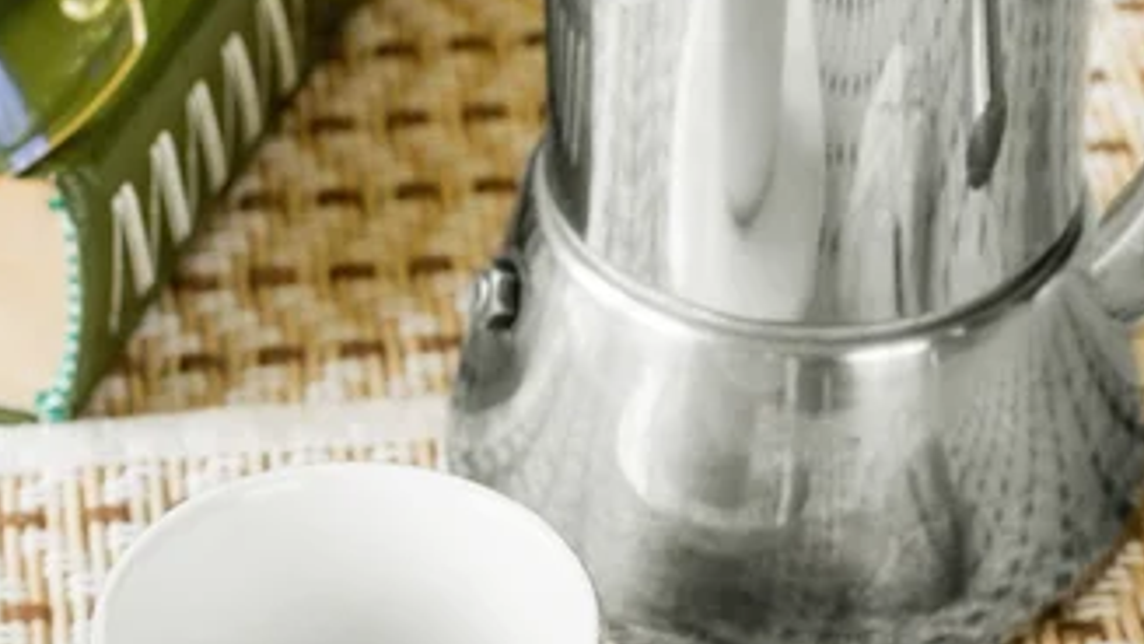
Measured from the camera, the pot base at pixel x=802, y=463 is 77.9cm away.
